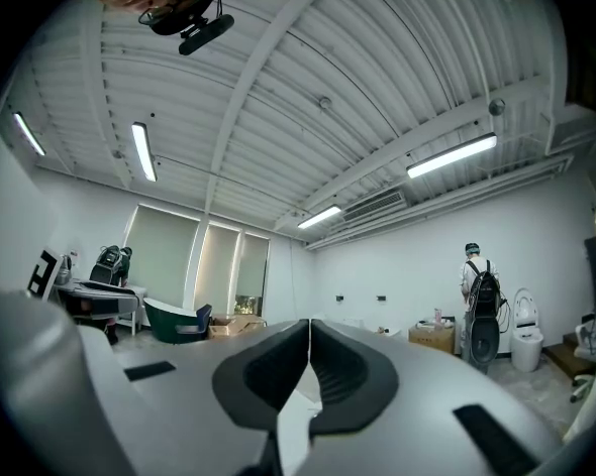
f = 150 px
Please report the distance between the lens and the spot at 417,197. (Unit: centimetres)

248.5 centimetres.

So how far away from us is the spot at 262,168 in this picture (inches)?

94.0 inches.

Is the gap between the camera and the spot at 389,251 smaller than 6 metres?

Yes.

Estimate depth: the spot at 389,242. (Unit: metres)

3.035 metres.

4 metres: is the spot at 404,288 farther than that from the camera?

No.

